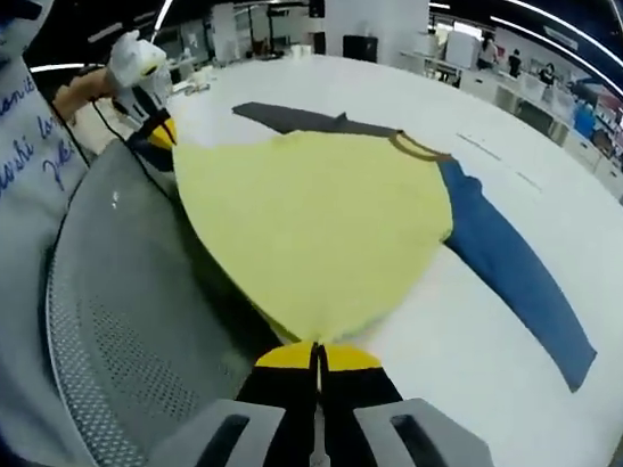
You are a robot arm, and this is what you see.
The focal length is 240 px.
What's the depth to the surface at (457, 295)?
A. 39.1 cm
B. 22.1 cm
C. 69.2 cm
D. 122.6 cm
B
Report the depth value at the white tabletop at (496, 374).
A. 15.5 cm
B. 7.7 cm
A
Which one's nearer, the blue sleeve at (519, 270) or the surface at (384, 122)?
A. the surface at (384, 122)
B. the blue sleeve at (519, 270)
B
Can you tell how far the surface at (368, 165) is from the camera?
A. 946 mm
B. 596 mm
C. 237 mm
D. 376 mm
D
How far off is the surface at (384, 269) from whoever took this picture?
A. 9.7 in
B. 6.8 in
A
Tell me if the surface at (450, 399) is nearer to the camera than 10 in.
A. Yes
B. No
A
